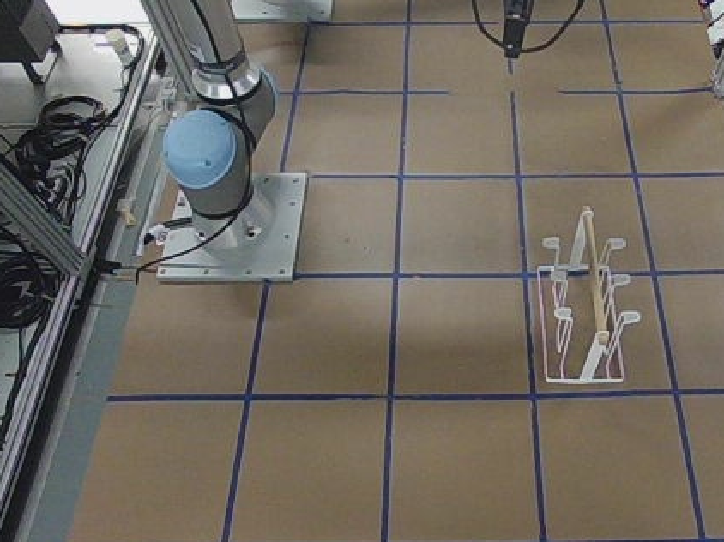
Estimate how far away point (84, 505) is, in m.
0.979
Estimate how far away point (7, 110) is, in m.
2.306
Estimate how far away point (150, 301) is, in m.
1.154
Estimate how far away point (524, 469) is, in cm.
100.2
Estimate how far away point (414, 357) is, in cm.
109.6
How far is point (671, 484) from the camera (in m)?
0.984
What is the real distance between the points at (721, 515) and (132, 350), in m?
1.008
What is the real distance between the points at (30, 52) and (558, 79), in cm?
197.2
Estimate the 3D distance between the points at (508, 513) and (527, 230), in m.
0.535
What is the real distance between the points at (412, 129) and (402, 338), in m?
0.498
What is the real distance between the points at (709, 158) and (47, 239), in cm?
180.0
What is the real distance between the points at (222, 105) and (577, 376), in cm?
75.4
